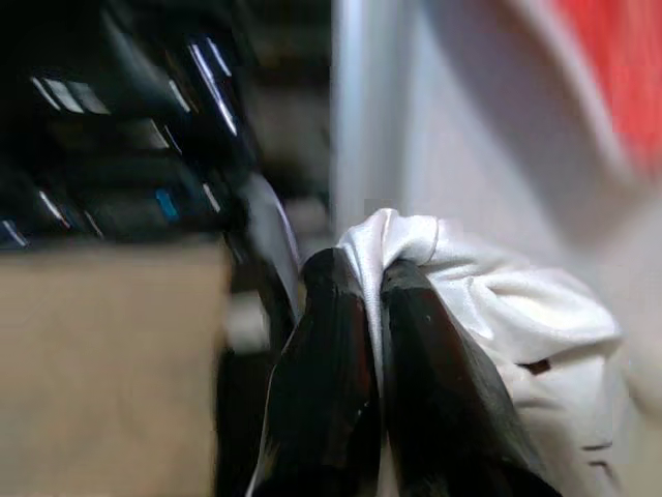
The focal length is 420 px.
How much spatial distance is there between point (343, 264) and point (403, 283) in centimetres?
1.3

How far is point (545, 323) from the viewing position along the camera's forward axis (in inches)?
4.24

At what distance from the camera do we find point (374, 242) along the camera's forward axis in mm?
92

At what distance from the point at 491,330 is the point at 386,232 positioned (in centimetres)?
4.1

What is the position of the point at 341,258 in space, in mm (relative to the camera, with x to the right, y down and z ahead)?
(3, 3, 87)

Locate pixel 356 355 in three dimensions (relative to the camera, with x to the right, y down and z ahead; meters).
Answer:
(0.004, 0.017, 0.062)

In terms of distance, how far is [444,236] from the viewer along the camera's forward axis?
10.2 centimetres

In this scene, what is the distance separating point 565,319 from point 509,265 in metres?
0.02

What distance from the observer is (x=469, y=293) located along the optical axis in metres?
0.11

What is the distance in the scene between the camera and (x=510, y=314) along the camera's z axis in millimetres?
107

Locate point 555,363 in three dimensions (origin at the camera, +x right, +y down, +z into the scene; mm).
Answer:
(61, 32, 111)

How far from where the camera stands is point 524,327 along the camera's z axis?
107 millimetres

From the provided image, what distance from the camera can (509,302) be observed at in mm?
107

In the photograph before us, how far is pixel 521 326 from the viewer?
0.11 m

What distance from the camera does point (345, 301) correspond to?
0.236 ft
